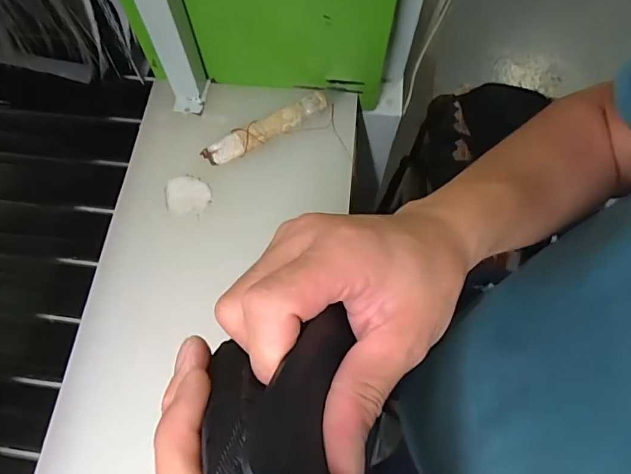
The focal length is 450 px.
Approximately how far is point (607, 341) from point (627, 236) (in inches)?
2.34

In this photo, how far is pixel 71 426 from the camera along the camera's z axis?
0.401 m

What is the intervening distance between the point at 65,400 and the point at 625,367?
425mm

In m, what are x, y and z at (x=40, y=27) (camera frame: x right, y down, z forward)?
(-0.309, -0.234, 0.486)

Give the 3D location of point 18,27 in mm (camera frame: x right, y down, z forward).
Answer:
(-326, -230, 476)

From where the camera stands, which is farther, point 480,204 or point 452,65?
point 452,65

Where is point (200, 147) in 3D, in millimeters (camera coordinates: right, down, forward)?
(-123, -96, 474)

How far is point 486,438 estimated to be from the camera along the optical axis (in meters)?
0.308

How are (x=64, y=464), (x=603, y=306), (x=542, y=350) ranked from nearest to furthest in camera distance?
(x=603, y=306) < (x=542, y=350) < (x=64, y=464)

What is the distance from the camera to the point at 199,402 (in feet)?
0.549

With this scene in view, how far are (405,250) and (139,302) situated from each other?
32.6cm

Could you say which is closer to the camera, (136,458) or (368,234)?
(368,234)

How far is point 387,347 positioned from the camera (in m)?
0.198

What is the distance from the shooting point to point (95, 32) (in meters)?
0.478

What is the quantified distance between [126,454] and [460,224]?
0.363 meters

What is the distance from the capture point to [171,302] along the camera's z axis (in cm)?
45.1

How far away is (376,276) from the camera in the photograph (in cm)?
18.9

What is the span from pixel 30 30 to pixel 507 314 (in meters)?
0.563

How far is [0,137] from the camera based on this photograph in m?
0.561

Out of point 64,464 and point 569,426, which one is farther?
point 64,464

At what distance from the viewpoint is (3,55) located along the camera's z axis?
50.0 centimetres

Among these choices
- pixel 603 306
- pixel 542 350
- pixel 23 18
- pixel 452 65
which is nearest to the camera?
pixel 603 306

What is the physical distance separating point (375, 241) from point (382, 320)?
0.123 ft
